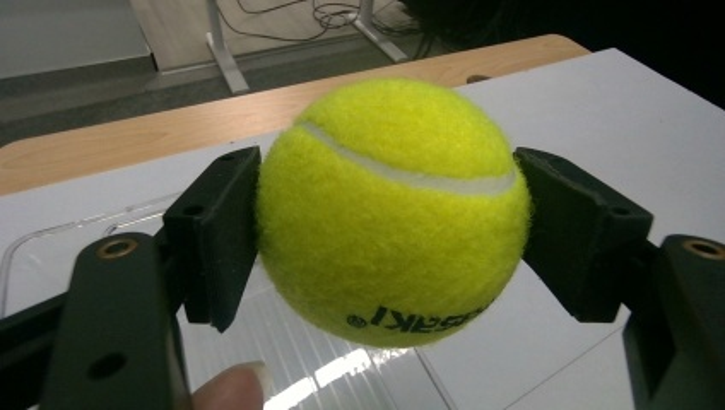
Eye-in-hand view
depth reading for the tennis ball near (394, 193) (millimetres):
77
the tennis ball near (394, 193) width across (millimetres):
68
